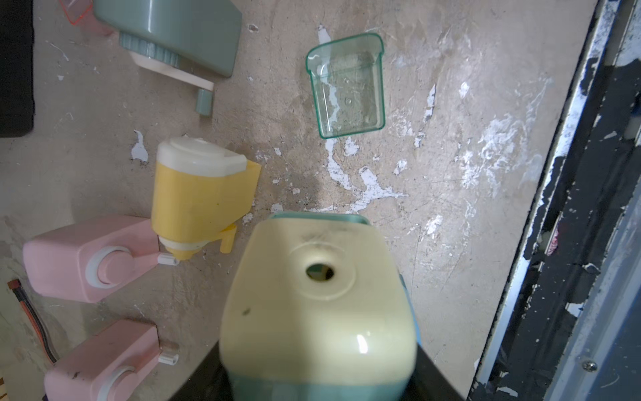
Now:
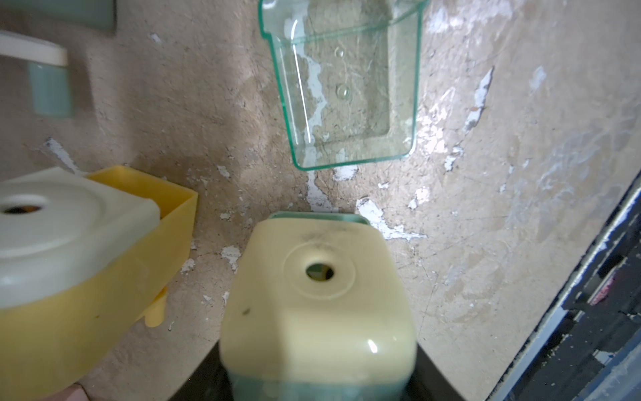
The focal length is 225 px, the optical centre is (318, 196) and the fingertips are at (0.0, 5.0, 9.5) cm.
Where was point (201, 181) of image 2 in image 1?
[263, 158]
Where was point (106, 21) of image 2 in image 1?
[230, 71]
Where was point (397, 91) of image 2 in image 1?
[380, 99]
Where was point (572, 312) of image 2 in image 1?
[534, 262]
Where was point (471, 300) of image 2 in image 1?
[449, 250]
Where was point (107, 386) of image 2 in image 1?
[174, 328]
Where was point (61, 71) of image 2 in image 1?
[211, 93]
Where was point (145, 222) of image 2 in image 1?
[241, 164]
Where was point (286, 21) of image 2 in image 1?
[318, 66]
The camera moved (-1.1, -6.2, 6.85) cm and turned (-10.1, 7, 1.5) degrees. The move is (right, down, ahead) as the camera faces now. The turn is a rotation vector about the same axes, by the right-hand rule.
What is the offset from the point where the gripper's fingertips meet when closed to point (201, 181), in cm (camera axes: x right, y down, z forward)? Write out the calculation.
In image 1: (263, 158)
Lens distortion: small
Without the rotation = (263, 158) rotated by (10.1, -7, -1.5) degrees = (228, 115)
Shift in y = 115 - 181 = -66 px
Pixels from centre = 115 - 196 = -81 px
Depth = (focal length × move down - pixels from centre × move ahead) / shift = (225 × (-6.2) - (-81) × 6.85) / (-66) = (-1395 - (-554.85)) / (-66) = -840.15 / (-66) = 12.7 cm
Right of the camera = (x - centre x) × depth / focal length = (201 - 318) × 12.7 / 225 = -6.6 cm
Down from the camera = (y - centre y) × depth / focal length = (181 - 196) × 12.7 / 225 = -0.8 cm
From the fingertips = (right, down, depth) - fingertips = (-6.6, -0.8, 12.7) - (0.0, 5.0, 9.5) = (-6.6, -5.8, 3.2) cm
Is that point where the fingertips would close? no
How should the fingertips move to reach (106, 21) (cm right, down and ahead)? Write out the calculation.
In image 1: (230, 71)
Lens distortion: small
Without the rotation = (230, 71) rotated by (10.1, -7, -1.5) degrees = (177, 5)
Shift in x = 177 - 106 = 71 px
Pixels from centre = 177 - 318 = -141 px
Depth = (focal length × move right - pixels from centre × move ahead) / shift = (225 × (-1.1) - (-141) × 6.85) / 71 = (-247.5 - (-965.85)) / 71 = 718.35 / 71 = 10.1 cm
Right of the camera ≈ -9.6 cm
Down from the camera ≈ -7.4 cm
From the fingertips = (right, down, depth) - fingertips = (-9.6, -7.4, 10.1) - (0.0, 5.0, 9.5) = (-9.6, -12.4, 0.6) cm
Is that point where the fingertips would close? no
